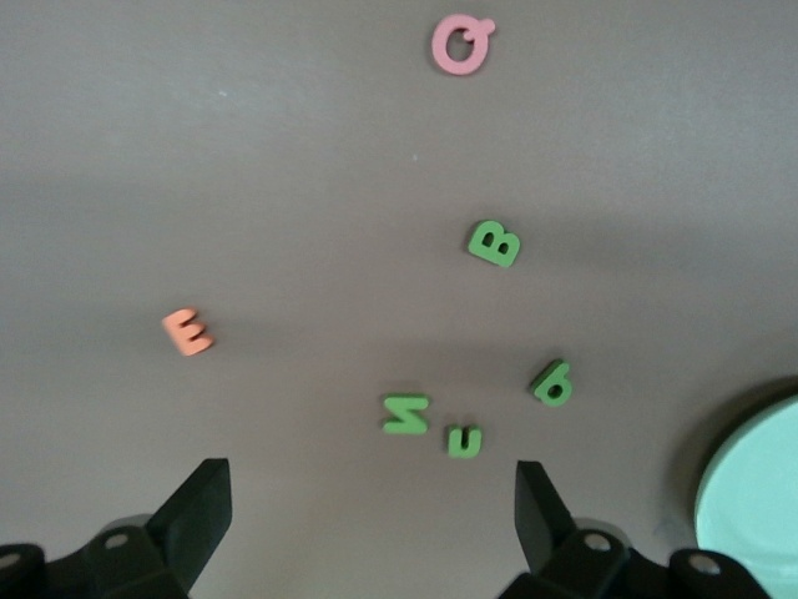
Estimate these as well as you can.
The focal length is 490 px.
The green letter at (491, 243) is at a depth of 319 mm.
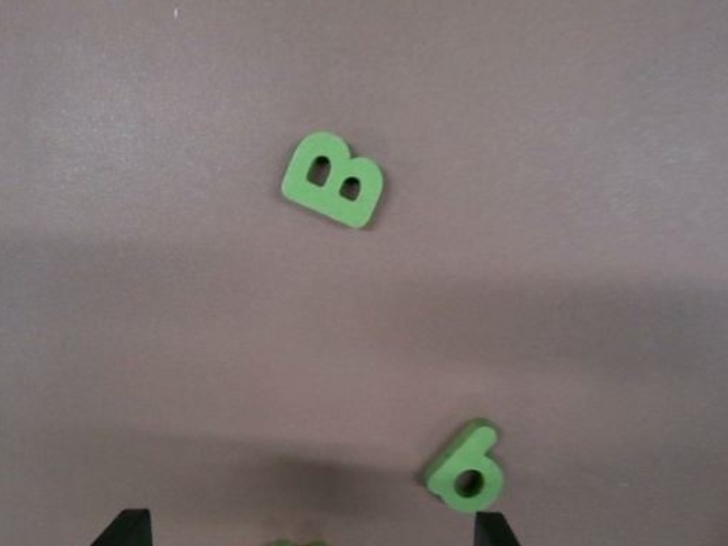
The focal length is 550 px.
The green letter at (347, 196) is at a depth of 188 mm.
